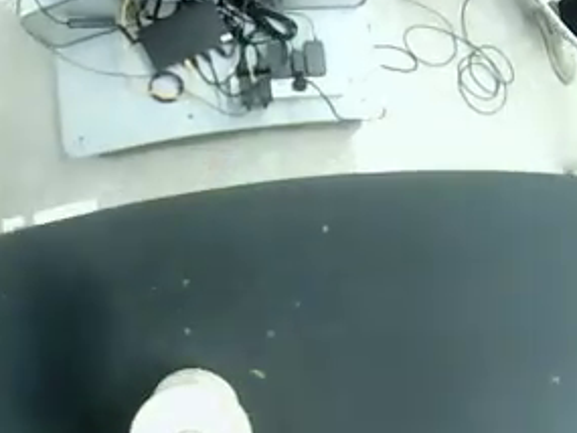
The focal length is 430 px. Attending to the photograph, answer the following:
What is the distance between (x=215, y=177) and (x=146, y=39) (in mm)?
396

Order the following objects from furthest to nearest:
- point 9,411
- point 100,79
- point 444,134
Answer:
point 444,134 → point 100,79 → point 9,411

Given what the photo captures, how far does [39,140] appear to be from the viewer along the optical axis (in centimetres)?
102.9

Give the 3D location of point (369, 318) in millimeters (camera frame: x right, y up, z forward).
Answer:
(71, -85, 359)

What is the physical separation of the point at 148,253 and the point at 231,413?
18.9 centimetres

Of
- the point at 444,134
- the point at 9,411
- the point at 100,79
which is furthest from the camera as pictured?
the point at 444,134

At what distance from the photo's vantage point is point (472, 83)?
1170 millimetres

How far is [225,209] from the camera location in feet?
1.15

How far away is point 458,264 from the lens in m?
0.37

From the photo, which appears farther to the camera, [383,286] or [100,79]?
[100,79]

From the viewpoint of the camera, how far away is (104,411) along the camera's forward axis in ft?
1.10

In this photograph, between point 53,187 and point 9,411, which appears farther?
point 53,187

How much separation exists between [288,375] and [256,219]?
5.37 inches

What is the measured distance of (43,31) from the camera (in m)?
0.82

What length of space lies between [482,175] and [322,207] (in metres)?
0.16

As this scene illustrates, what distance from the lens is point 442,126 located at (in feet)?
3.78

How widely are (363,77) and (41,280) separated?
0.90 meters

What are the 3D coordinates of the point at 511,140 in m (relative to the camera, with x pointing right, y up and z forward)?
(0.678, 0.272, 1.180)

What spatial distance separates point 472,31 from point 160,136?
988 millimetres

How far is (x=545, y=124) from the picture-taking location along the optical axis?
47.11 inches

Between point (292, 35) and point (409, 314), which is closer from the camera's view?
point (409, 314)

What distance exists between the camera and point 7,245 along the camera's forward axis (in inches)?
13.10

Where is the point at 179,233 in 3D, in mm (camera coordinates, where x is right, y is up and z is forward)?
(-89, -13, 346)
